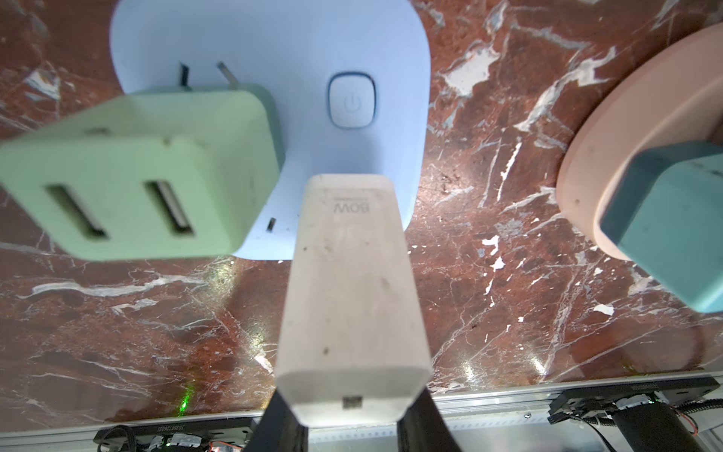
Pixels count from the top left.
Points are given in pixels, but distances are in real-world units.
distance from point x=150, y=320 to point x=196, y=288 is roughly 2in
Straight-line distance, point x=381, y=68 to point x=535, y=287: 8in.
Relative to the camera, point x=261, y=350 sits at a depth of 9in.
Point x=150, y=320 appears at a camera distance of 8in.
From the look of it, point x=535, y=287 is 8in from the camera.
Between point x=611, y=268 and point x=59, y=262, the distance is 15in.
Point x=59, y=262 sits 6in from the camera.
